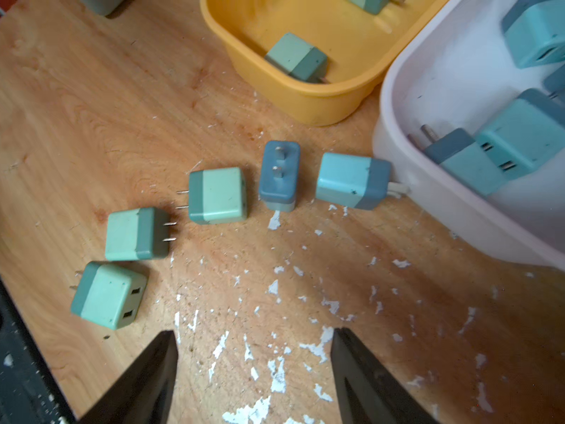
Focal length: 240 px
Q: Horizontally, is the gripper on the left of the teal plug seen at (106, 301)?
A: no
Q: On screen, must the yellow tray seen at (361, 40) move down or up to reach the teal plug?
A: down
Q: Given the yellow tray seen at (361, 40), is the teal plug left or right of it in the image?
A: left
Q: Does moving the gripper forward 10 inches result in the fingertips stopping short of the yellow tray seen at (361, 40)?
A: no
